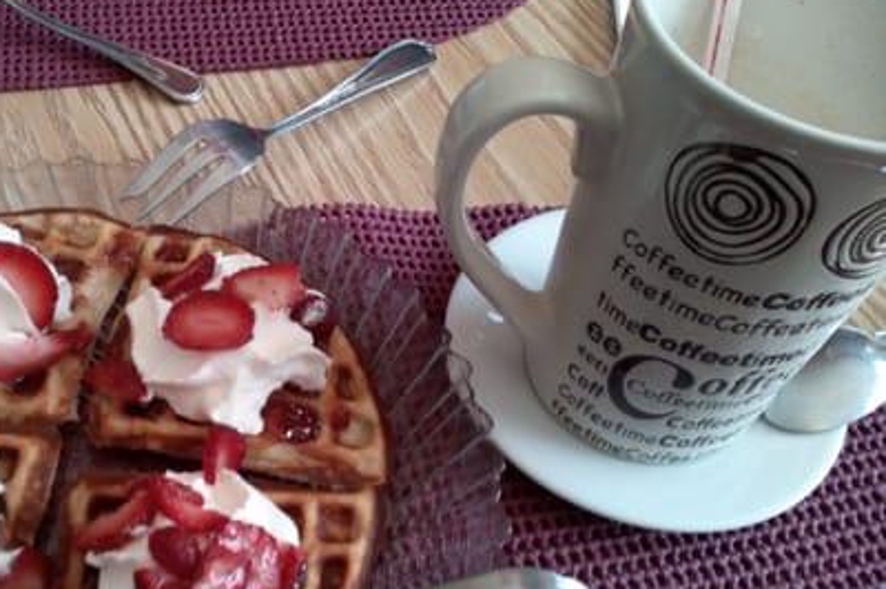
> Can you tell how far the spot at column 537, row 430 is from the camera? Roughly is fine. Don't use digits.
Nineteen inches.
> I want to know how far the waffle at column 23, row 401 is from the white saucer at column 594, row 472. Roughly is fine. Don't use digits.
Seven inches.
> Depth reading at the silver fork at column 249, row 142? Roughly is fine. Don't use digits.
Twenty-three inches.
